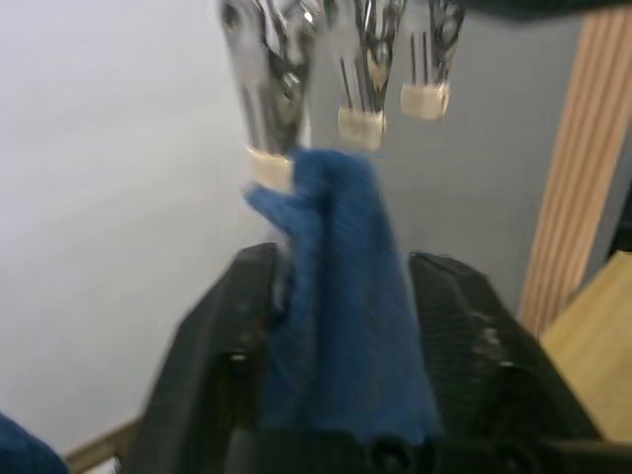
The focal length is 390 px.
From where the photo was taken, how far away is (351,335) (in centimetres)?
9.2

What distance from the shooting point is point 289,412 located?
0.292 ft

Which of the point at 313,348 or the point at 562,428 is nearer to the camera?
the point at 562,428

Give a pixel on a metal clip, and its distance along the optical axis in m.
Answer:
(273,108), 0.089 m

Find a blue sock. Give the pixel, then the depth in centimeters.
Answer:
(346,295), 9.1 centimeters

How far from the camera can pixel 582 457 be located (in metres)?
0.048

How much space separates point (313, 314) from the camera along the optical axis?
8.8cm

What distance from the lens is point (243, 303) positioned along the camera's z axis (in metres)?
0.074

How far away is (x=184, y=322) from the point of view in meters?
0.071

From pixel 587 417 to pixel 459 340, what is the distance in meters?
0.022

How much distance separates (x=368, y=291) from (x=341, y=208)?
2.0 cm

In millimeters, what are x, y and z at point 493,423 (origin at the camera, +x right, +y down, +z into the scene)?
(31, 32, 66)

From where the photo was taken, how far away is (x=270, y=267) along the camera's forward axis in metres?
0.084

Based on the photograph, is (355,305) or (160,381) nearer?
(160,381)

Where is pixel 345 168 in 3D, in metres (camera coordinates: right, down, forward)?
(0.007, -0.015, 0.092)

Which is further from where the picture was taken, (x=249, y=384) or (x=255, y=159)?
(x=255, y=159)

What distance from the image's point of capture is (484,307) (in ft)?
0.240
